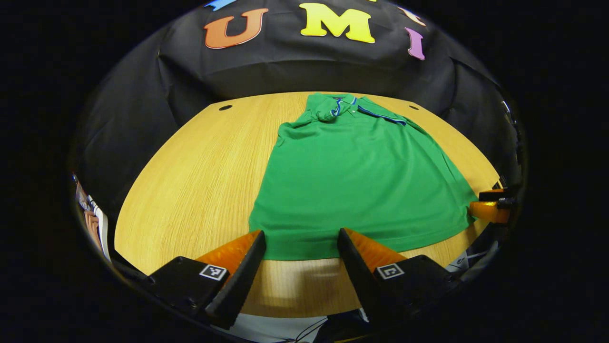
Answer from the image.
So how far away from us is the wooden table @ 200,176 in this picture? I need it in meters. 0.199 meters, roughly.
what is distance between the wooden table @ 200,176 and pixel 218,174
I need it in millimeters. My estimate is 35 millimeters.
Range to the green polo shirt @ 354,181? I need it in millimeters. Maybe 185 millimeters.
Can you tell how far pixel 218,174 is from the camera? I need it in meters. Close to 0.202 meters.
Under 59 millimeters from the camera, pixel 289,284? No
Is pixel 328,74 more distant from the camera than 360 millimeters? Yes
